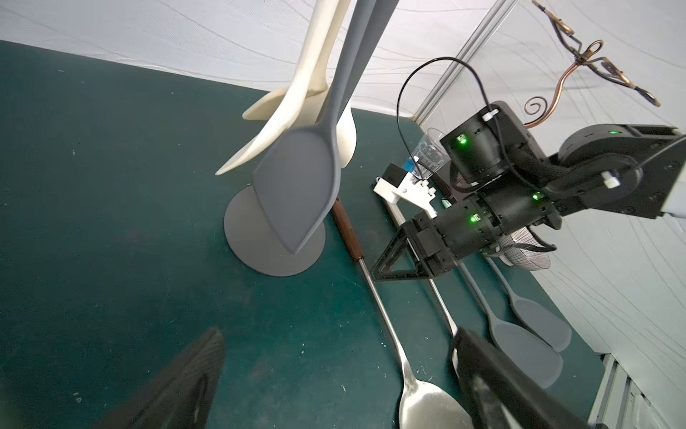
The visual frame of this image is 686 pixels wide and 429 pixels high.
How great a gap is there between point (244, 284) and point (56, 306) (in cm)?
14.5

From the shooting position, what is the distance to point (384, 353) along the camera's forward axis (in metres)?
0.30

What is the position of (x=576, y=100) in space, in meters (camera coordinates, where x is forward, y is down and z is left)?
(0.512, -0.212, -0.507)

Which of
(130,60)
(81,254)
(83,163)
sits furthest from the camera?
(130,60)

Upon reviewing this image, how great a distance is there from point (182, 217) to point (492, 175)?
0.34 metres

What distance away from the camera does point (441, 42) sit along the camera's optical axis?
61.4 cm

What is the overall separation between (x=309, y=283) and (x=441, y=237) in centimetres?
16.6

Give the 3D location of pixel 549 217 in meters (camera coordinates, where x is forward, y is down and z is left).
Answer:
(0.231, 0.010, -0.203)

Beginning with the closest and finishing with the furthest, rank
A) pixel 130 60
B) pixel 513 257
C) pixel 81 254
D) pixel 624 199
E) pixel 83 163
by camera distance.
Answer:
1. pixel 624 199
2. pixel 81 254
3. pixel 83 163
4. pixel 130 60
5. pixel 513 257

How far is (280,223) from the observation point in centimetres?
20.5

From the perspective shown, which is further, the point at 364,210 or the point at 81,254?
the point at 364,210

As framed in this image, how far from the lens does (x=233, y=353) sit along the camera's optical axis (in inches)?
9.06

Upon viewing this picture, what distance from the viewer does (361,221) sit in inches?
16.12

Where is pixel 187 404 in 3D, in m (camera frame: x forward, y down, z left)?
(0.079, 0.061, 0.049)

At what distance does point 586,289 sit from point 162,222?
0.80 meters

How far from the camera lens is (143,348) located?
205 mm

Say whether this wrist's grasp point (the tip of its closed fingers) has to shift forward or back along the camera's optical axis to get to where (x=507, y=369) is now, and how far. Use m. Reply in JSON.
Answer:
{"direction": "back", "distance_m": 0.024}

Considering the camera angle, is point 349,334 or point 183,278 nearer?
point 183,278

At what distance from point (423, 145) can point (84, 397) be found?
58.5cm

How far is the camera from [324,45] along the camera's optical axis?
0.585 ft

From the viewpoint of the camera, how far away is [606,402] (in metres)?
0.42

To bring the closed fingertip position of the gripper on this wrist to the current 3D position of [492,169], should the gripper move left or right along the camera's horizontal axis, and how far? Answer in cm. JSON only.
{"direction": "right", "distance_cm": 15.2}

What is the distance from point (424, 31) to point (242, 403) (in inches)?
28.26

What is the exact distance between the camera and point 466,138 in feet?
0.80

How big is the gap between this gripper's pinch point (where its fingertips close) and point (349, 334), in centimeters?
21.7

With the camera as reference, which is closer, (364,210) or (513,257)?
(364,210)

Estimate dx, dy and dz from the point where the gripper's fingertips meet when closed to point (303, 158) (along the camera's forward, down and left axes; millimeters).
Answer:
(103, -88, 30)
